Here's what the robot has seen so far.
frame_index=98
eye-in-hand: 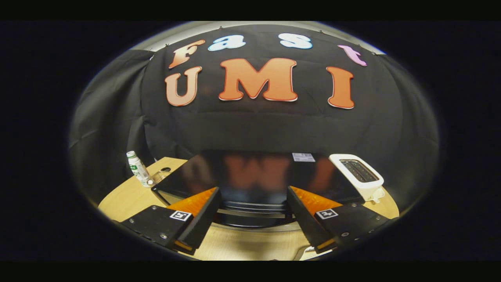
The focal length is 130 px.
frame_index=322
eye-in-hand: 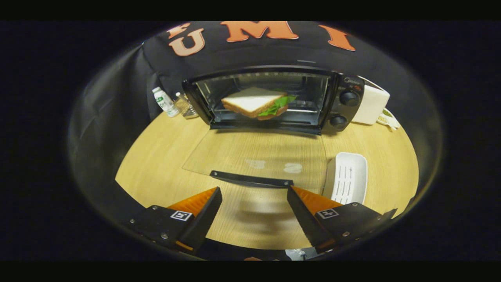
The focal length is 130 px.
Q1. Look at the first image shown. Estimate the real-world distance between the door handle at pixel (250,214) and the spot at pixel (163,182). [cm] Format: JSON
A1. {"estimate_cm": 17.0}

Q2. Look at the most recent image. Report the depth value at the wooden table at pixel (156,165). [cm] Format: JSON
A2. {"estimate_cm": 31.5}

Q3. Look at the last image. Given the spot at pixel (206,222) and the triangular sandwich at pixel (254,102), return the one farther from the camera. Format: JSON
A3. {"estimate": "triangular sandwich at pixel (254,102)"}

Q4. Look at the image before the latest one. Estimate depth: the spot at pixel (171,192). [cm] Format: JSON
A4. {"estimate_cm": 16.5}

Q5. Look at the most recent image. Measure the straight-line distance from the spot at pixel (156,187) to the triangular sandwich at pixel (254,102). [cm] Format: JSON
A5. {"estimate_cm": 35.9}

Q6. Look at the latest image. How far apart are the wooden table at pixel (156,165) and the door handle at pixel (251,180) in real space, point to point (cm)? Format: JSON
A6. {"estimate_cm": 31.9}

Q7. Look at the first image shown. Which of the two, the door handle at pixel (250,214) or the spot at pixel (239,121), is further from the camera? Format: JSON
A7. {"estimate": "spot at pixel (239,121)"}

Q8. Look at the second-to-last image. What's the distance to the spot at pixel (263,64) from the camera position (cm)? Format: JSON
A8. {"estimate_cm": 54.7}

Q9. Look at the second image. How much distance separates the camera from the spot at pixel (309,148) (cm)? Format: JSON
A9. {"estimate_cm": 24.4}

